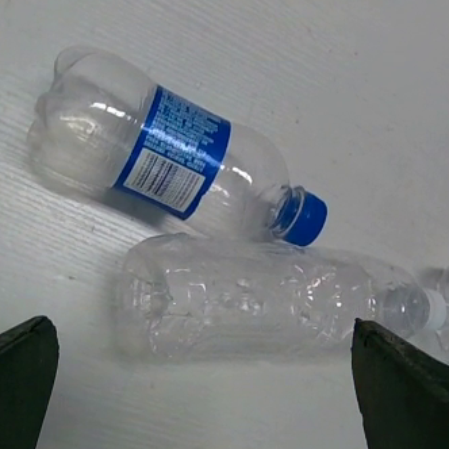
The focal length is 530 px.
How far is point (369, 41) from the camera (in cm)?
35.6
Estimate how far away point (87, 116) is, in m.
0.238
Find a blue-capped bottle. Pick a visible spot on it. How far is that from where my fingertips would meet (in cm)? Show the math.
Where the fingertips would meet: pixel (201, 331), depth ~ 14.9 cm
Blue-capped bottle: pixel (110, 130), depth ~ 24.0 cm
Forward = object depth - fingertip depth = 24.0 - 14.9 = 9.1 cm
Right of the fingertips ~ -4.5 cm
Down from the fingertips ~ -8.1 cm
Total distance = sqrt(forward**2 + right**2 + down**2) = sqrt(9.1**2 + (-4.5)**2 + (-8.1)**2) = 13.0 cm
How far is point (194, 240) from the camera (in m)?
0.252
